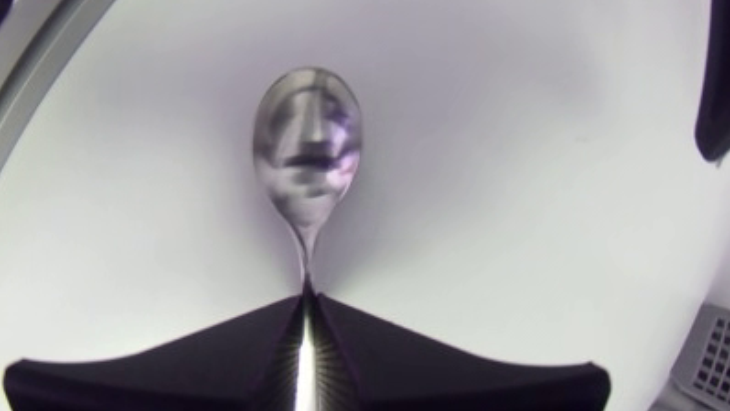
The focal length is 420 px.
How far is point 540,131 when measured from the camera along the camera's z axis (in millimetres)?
134

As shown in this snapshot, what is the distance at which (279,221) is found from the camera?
11.7 cm

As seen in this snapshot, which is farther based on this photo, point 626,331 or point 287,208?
point 626,331

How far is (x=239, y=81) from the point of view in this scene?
0.362ft

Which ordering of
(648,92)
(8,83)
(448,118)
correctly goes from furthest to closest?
(648,92), (448,118), (8,83)

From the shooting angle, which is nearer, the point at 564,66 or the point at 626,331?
the point at 564,66

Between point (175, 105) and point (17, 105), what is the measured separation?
0.049 metres

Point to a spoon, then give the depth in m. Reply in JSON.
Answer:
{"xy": [309, 145], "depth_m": 0.097}

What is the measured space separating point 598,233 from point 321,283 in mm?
108

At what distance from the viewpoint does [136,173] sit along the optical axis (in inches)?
4.17

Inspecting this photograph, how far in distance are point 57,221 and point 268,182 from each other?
0.069m

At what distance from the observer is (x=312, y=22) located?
0.114 metres

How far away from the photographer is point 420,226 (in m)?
0.127

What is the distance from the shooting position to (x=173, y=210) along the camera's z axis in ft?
0.359

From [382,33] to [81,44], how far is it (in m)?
0.093

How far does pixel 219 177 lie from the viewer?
11.2 cm

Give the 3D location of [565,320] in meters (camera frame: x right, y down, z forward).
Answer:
(0.079, 0.044, 0.145)

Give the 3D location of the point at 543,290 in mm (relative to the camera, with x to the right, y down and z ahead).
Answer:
(66, 31, 141)
